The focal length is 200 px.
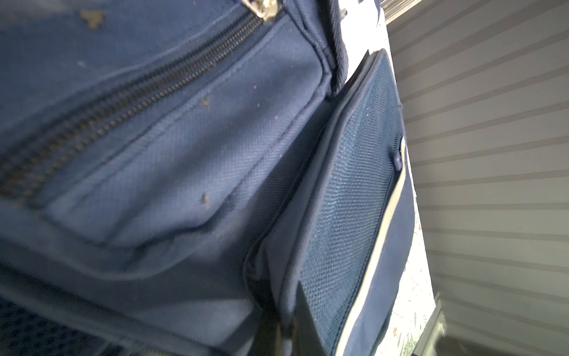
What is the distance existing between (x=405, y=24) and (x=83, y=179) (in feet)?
2.35

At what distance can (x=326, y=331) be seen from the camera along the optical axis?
0.343 feet

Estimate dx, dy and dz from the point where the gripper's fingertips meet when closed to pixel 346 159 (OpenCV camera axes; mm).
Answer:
(36, -60, 19)

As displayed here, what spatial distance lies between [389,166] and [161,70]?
0.17 m

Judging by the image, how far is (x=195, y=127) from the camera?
7.1 cm

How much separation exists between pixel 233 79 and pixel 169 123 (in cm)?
3.2

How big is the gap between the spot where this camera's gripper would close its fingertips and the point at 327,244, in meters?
0.03

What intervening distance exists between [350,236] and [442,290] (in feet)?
1.99

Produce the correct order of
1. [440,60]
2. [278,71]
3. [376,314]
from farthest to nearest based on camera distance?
[440,60] > [376,314] > [278,71]

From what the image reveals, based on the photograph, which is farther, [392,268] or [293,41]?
[392,268]

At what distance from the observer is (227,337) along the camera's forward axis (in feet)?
0.29

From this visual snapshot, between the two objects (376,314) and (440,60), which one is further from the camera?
(440,60)

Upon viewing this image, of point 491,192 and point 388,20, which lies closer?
point 491,192

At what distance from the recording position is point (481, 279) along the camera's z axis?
1.531ft

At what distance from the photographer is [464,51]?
0.45 m

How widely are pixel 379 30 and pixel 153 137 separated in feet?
1.87

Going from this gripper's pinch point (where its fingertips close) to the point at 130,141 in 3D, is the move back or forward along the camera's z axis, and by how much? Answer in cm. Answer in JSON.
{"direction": "back", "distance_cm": 3.4}

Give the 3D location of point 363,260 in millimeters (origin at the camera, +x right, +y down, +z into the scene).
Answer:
(54, 53, 138)

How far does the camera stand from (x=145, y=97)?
0.211 ft

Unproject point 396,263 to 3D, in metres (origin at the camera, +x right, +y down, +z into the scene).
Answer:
(0.104, 0.075, 0.187)

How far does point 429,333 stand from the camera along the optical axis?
0.45 meters

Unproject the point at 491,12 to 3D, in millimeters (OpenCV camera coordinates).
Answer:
(429, -320, 413)

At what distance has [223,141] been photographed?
76 mm

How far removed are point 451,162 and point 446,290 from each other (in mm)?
314

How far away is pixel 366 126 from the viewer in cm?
13.6

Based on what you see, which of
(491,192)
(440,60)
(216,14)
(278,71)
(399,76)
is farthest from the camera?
(399,76)

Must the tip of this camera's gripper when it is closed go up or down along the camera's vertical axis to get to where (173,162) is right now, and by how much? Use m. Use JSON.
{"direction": "up", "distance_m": 0.056}
